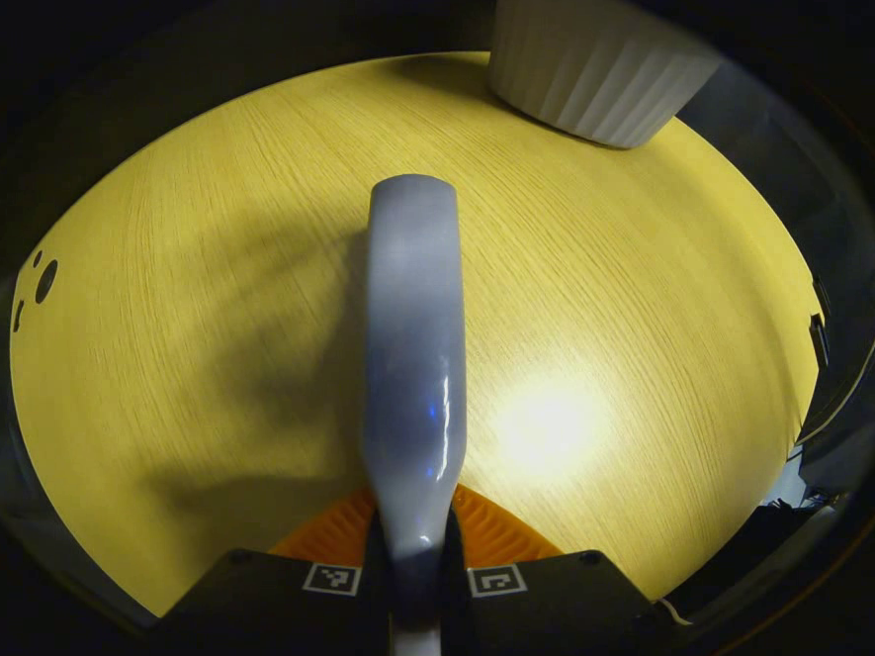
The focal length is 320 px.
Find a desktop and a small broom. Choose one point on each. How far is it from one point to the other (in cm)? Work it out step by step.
Desktop: at (181, 330), depth ≈ 15.3 cm
Small broom: at (413, 360), depth ≈ 10.3 cm
Offset in the image plane ≈ 14.2 cm
Depth offset = 15.3 - 10.3 = 5.0 cm
Distance = √(offset in the image plane² + depth offset²) = √(14.2² + 5.0²) = 15.1 cm
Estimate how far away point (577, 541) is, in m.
0.137
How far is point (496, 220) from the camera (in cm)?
16.9
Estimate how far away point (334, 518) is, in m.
0.100
